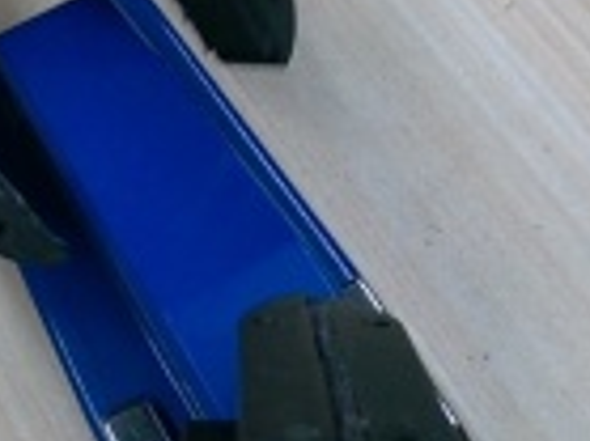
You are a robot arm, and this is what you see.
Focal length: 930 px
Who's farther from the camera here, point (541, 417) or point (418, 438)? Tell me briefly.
I'd go with point (541, 417).
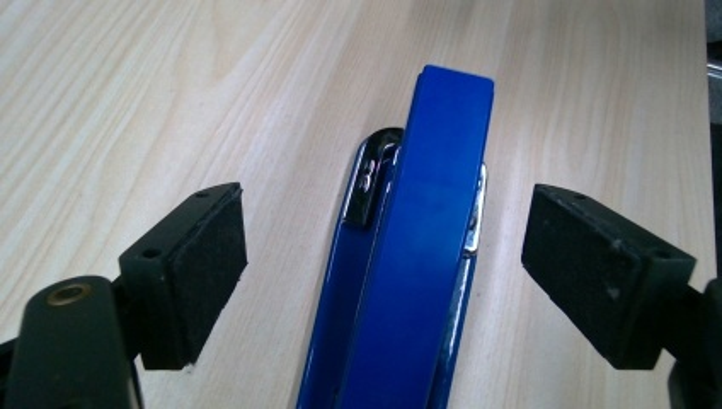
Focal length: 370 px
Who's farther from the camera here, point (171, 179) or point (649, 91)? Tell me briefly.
I'd go with point (649, 91).
